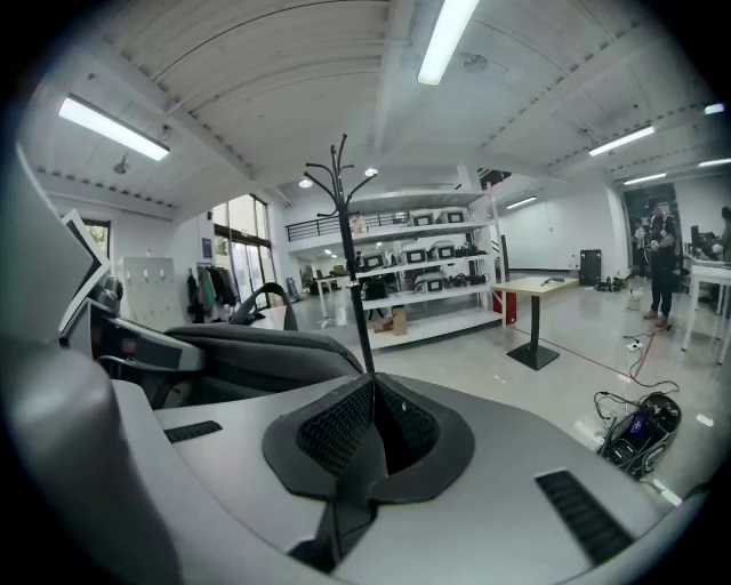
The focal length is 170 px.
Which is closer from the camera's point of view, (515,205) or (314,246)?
(515,205)

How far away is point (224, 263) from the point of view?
375.0 cm

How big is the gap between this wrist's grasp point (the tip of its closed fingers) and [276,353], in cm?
10.9

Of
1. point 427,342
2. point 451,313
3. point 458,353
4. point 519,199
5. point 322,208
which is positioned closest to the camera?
point 458,353

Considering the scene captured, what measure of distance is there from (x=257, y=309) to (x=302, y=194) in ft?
17.515

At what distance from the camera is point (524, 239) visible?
4604 mm

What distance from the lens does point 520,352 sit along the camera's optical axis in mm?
1403

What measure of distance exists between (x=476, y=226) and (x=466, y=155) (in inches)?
57.31

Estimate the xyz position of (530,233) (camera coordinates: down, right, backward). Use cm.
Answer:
(-190.9, 514.9, -434.4)

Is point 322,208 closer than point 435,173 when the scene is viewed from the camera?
No

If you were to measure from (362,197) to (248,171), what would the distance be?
72.42 inches

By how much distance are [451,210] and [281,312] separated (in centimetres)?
476.9

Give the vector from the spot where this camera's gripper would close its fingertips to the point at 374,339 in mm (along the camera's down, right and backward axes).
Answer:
(544, 10, -1971)

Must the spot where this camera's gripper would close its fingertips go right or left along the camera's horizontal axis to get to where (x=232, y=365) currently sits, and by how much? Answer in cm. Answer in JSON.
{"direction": "left", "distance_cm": 14.4}

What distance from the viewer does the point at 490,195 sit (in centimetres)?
189.4

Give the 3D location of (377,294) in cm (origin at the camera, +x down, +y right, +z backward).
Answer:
(3.3, 4.6, -214.0)

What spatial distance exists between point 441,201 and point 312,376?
259.7 centimetres

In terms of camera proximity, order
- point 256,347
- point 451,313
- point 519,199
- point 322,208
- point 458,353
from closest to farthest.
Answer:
1. point 256,347
2. point 458,353
3. point 451,313
4. point 519,199
5. point 322,208

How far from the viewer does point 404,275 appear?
6.875 metres

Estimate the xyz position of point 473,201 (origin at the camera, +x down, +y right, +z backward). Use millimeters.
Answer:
(-1356, 1497, -2213)

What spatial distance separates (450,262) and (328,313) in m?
2.646

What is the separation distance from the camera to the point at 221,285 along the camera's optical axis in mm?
2831

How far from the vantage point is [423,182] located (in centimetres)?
529.4

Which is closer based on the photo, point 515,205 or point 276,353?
point 276,353

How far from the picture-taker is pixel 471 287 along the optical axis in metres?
2.126

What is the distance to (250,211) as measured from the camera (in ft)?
16.543

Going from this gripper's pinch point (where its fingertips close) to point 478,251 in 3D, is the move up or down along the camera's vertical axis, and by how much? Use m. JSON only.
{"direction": "up", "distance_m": 0.584}
